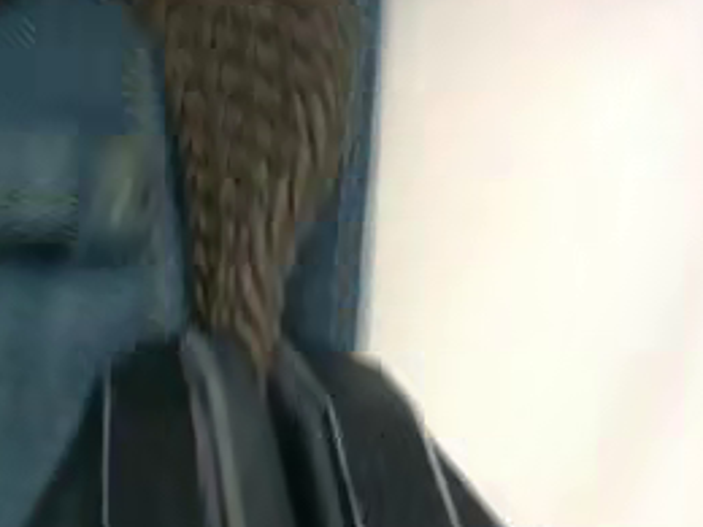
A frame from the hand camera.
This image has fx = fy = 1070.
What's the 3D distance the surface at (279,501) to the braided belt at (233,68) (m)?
~0.05 m.
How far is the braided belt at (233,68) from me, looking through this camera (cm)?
~10 cm.
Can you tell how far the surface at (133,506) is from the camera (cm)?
~6 cm.
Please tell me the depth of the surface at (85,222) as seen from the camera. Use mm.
~99 mm.
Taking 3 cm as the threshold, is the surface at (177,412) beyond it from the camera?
Yes.
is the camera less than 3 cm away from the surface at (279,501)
No.
